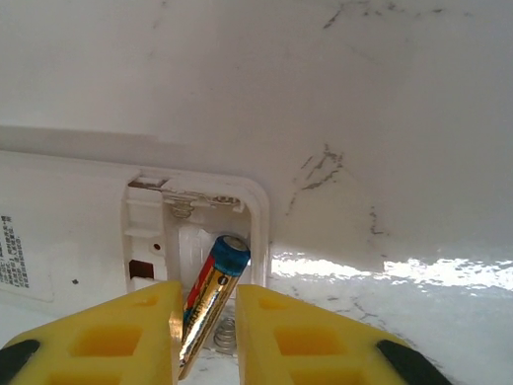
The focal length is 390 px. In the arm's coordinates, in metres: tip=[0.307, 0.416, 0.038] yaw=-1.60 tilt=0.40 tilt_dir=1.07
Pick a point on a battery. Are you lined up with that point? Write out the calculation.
Battery: pixel (230, 255)
Going straight down, the gripper lands at: (227, 273)
Offset right in the image: about 0.001 m
Offset up in the image: about 0.005 m
Image right, in the arm's axes = (cos(yaw), sin(yaw)) = (cos(-1.60), sin(-1.60)) = (-0.029, -1.000)
Image up, in the arm's axes = (-sin(yaw), cos(yaw)) = (1.000, -0.029)
Move = offset right * image right + offset up * image up = 0.001 * (-0.029, -1.000) + 0.005 * (1.000, -0.029) = (0.005, -0.001) m
Target = tip + move = (0.307, 0.416) + (0.005, -0.001) = (0.312, 0.415) m
Distance to move = sqrt(0.005^2 + (-0.001)^2) = 0.005 m
Lined up (within 0.02 m)? 0.005 < 0.02, so yes
